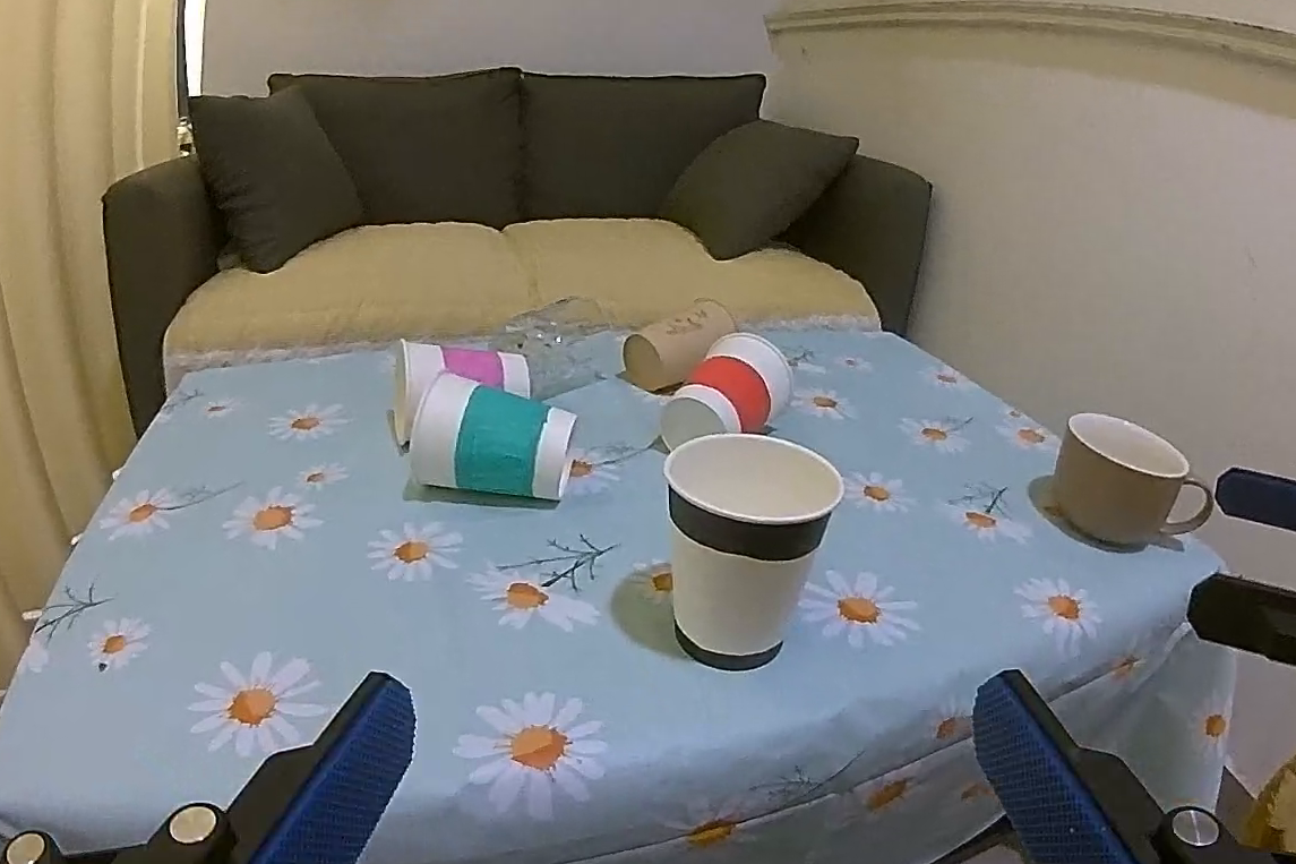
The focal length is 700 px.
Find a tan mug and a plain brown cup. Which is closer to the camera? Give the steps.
Tan mug: pixel (1125, 484), depth ≈ 40.5 cm
Plain brown cup: pixel (678, 344), depth ≈ 56.8 cm
Comparison: 40.5 < 56.8
Answer: tan mug
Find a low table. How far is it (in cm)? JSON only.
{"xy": [262, 634], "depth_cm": 29.0}
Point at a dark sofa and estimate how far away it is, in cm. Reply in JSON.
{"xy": [515, 205], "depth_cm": 133.7}
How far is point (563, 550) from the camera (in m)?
0.382
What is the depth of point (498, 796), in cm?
24.5
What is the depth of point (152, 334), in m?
0.748
